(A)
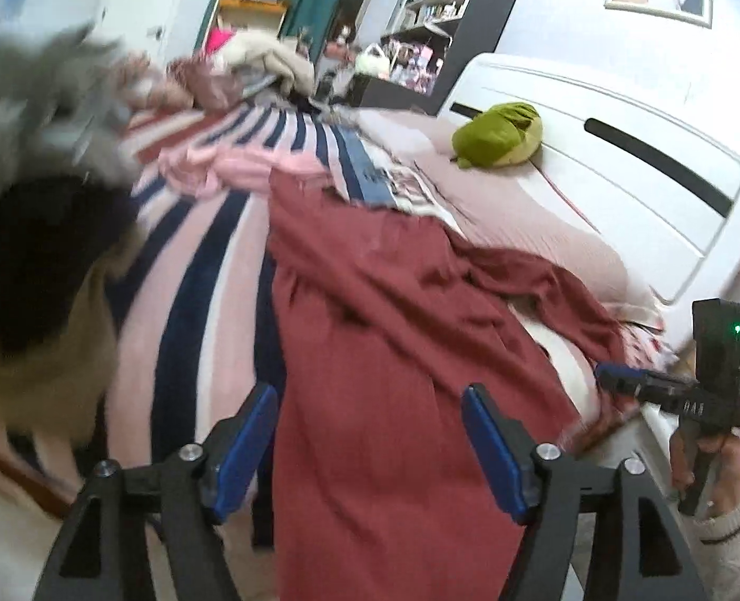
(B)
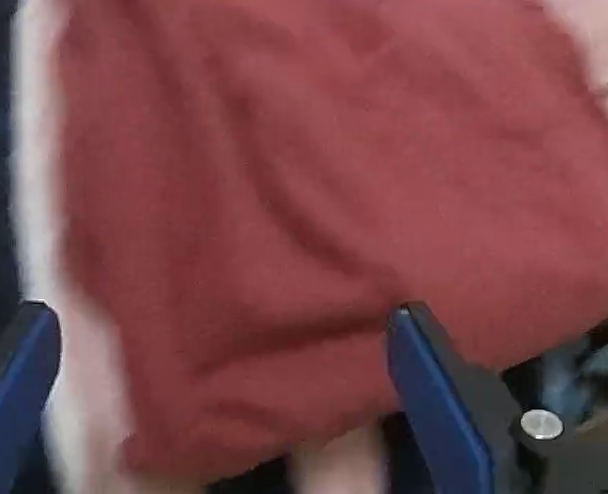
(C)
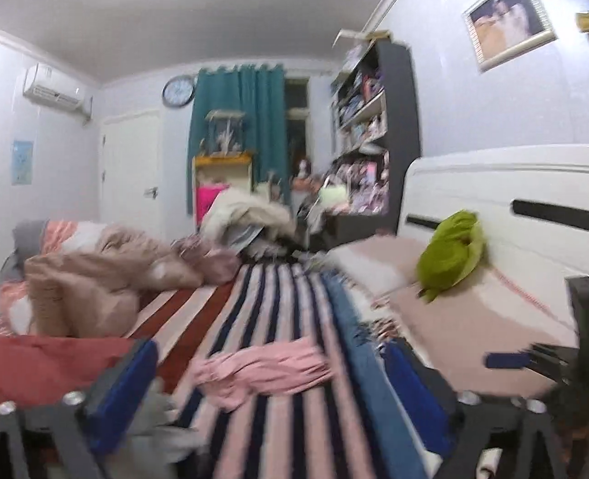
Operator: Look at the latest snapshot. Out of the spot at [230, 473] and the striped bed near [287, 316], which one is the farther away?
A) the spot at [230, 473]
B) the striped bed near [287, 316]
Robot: B
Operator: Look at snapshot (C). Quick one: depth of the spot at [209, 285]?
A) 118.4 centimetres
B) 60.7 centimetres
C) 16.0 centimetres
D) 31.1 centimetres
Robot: A
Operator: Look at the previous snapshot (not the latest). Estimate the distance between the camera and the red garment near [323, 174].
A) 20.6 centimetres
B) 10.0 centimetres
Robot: A
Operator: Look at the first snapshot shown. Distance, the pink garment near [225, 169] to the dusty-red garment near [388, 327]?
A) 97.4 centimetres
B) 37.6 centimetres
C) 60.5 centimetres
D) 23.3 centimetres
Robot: B
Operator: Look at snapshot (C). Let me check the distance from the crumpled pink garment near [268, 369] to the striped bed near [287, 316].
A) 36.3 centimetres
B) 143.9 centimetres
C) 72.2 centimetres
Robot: A
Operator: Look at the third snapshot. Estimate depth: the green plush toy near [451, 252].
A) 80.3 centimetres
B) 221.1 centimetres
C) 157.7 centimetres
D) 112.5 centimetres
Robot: A
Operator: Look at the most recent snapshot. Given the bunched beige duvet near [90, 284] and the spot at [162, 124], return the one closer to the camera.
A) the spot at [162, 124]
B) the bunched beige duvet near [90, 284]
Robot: B
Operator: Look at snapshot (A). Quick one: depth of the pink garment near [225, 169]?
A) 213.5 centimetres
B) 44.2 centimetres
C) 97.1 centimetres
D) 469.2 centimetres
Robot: B
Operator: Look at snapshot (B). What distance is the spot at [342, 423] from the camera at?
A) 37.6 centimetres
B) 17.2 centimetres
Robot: B
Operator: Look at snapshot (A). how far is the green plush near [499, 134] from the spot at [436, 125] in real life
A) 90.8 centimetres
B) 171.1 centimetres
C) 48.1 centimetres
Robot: C
